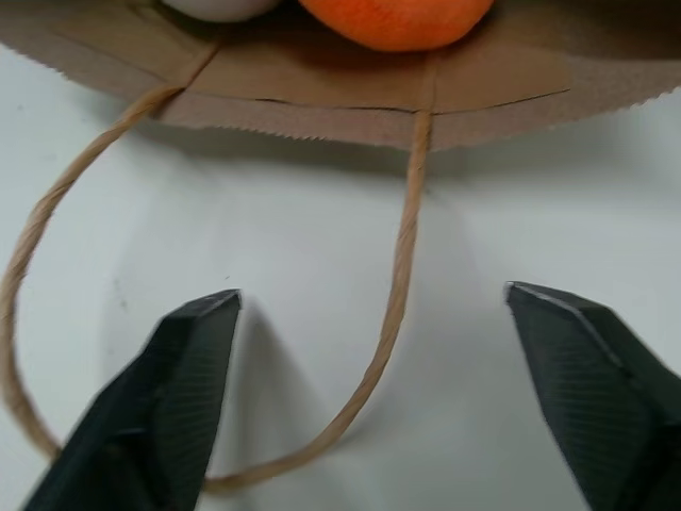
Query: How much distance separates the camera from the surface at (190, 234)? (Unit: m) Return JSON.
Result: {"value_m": 0.122}
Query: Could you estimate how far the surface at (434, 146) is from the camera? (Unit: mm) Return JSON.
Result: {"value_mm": 105}
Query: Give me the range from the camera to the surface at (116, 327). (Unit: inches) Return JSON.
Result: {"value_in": 4.3}
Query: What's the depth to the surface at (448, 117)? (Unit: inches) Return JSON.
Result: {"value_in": 4.3}
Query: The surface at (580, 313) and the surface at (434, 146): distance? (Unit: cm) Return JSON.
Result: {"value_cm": 5.2}
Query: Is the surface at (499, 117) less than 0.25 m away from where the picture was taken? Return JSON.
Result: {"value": true}
